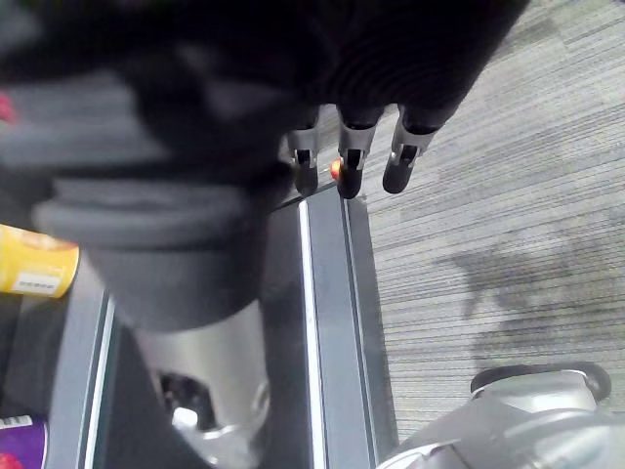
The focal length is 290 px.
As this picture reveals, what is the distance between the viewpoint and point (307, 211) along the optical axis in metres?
0.66

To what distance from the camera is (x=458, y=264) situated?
1.867 ft

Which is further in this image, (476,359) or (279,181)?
(476,359)

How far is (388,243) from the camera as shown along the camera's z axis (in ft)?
2.14

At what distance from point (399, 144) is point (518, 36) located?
0.76 metres

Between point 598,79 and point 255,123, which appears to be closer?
point 255,123

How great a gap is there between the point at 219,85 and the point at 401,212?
0.65 m

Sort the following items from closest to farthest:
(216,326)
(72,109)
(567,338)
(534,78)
(72,109) < (216,326) < (567,338) < (534,78)

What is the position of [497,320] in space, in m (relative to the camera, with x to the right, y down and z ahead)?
(0.338, 0.133, 0.516)

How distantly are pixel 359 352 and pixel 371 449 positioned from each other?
0.14 meters

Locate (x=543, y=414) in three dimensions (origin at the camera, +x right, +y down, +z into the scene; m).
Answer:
(0.104, 0.074, 0.127)

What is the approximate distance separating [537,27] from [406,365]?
75.3 cm

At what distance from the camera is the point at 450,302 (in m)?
0.56

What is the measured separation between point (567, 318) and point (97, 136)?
25.07 inches

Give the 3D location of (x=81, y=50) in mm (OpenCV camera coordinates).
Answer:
(-28, -24, 36)

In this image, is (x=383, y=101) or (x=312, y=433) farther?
(x=312, y=433)

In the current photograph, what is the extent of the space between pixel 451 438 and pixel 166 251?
14.9 cm

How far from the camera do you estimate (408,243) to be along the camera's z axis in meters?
0.63

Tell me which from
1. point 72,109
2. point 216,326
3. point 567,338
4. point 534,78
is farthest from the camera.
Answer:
point 534,78

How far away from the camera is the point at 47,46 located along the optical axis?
3.6cm

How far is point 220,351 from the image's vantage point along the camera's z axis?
0.07m

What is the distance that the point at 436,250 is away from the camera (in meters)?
0.60

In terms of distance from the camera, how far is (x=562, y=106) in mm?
551
